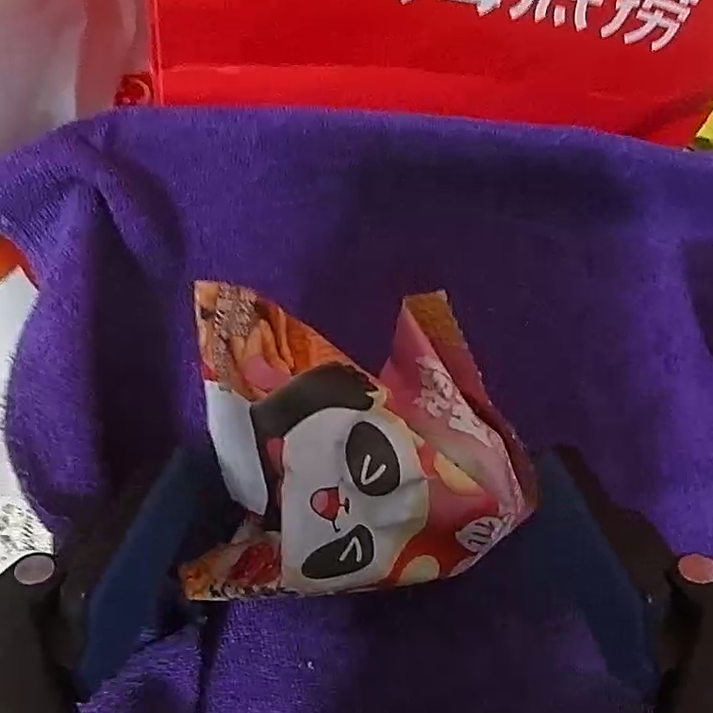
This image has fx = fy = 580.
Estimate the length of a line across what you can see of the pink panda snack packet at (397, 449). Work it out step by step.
Physical size: about 6.3 cm
Endpoints: (212, 441), (526, 456)
Size in pixels = sqrt((526 - 212)^2 + (456 - 441)^2) = 314 px
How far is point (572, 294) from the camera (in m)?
0.20
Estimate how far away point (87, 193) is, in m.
0.14
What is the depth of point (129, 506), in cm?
8.7
